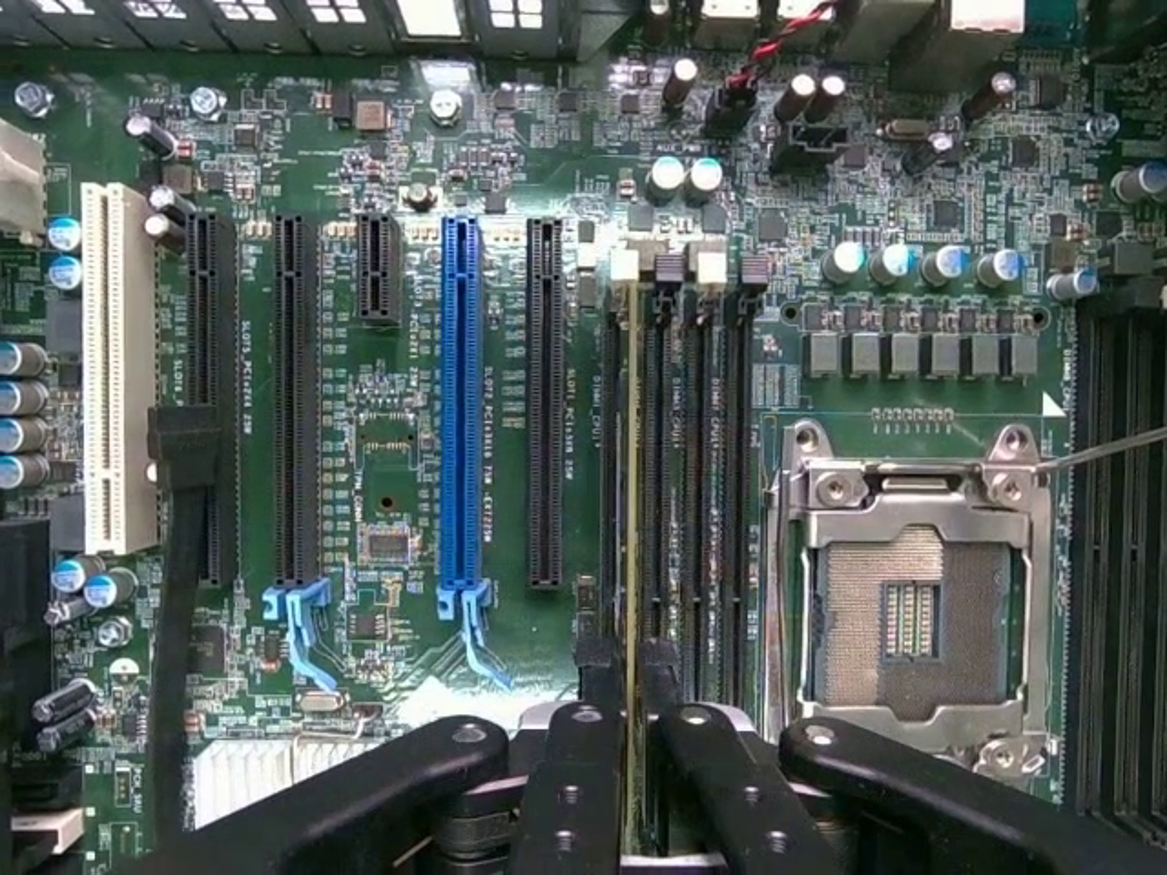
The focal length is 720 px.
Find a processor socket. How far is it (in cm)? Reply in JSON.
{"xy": [908, 564], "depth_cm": 18.5}
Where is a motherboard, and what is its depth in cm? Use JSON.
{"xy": [500, 374], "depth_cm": 18.3}
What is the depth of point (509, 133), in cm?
18.2
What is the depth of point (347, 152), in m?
0.180
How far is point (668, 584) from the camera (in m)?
0.184
